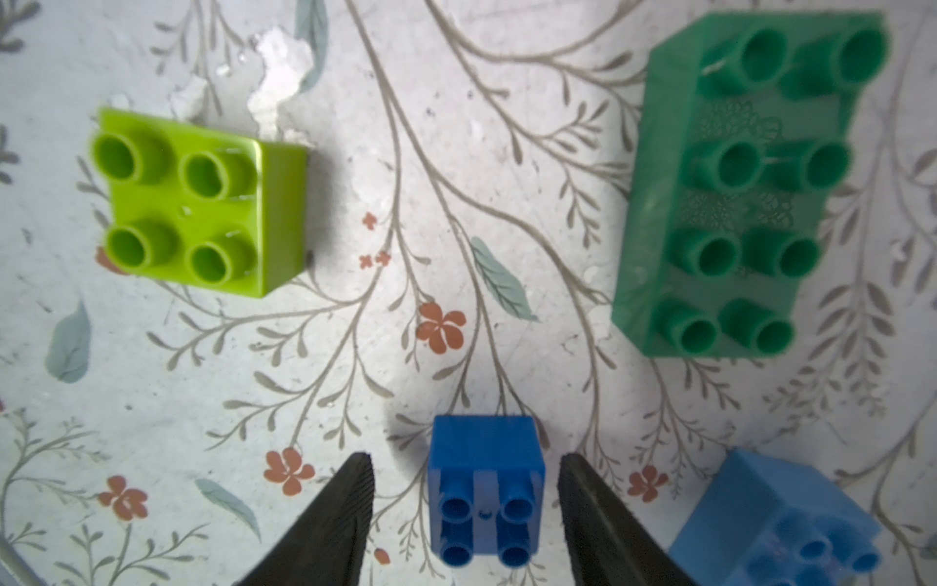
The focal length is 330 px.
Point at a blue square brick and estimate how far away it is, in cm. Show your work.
Location: (486, 456)
Opposite edges: (428, 491), (542, 492)
Size in the image = √((542 - 428)² + (492 - 491)²) = 114 px
True size ≈ 3.0 cm
Distance from the camera = focal length × true size / size in the image = 330 × 3.0 / 114 = 8.7 cm
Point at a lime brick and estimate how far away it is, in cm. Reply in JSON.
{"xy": [206, 190], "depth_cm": 6.4}
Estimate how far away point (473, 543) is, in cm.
9.1
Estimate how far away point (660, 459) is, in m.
0.111
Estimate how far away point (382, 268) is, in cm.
9.1
